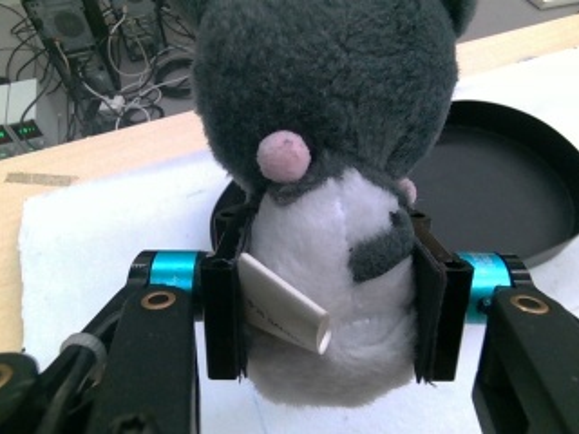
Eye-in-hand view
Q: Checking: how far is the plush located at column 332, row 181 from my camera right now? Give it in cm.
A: 8 cm
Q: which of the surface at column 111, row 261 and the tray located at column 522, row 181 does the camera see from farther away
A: the tray located at column 522, row 181
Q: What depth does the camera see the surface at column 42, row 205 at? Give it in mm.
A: 318 mm
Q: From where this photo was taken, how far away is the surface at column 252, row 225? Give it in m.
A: 0.09 m
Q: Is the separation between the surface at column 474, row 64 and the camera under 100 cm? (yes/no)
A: yes
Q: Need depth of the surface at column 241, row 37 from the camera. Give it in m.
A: 0.07 m
